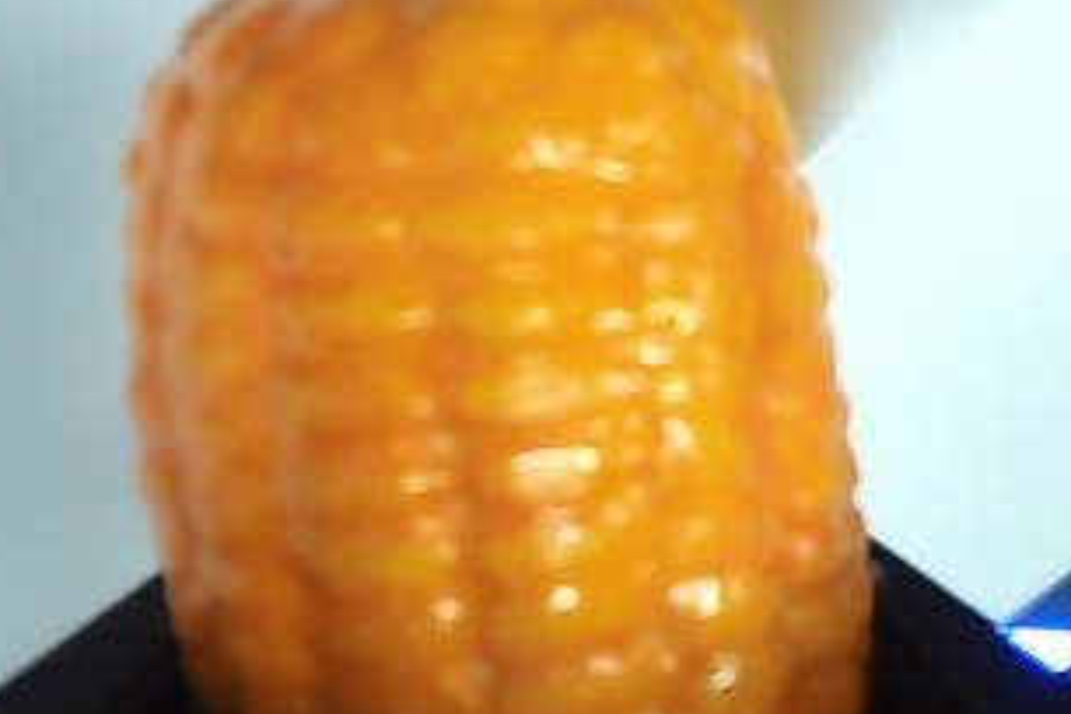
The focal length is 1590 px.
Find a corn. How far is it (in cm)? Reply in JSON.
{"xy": [495, 498], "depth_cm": 8.9}
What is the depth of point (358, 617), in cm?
9.1
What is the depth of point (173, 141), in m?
0.10
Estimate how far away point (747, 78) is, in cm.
10.2
